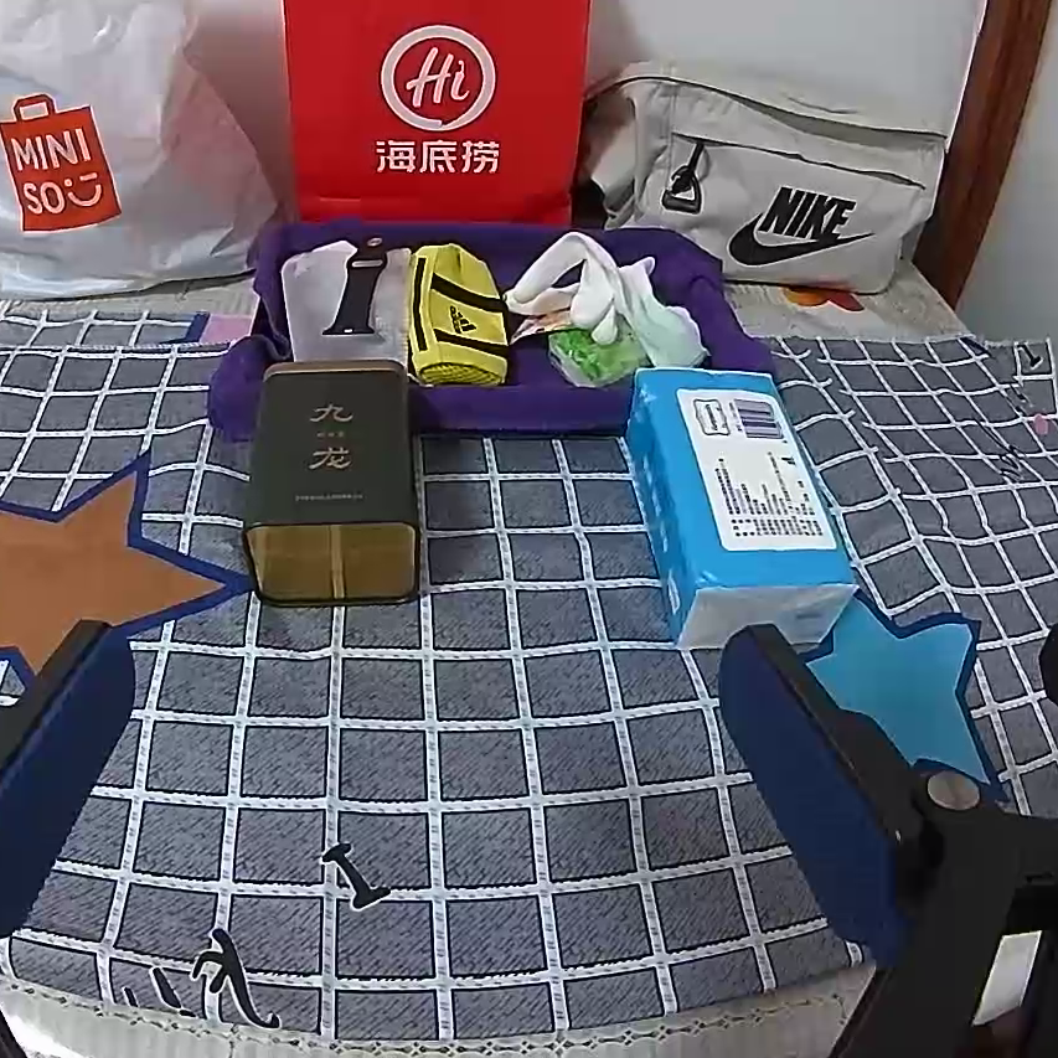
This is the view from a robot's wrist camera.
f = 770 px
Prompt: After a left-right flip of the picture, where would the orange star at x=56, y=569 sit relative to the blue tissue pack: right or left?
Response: Right

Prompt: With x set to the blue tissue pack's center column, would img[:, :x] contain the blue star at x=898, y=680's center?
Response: No

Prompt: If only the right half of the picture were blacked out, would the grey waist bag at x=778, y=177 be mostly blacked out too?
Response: Yes

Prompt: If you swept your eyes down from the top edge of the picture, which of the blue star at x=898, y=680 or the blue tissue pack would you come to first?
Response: The blue tissue pack

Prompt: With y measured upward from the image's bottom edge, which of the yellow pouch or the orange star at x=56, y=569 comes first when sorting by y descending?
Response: The yellow pouch

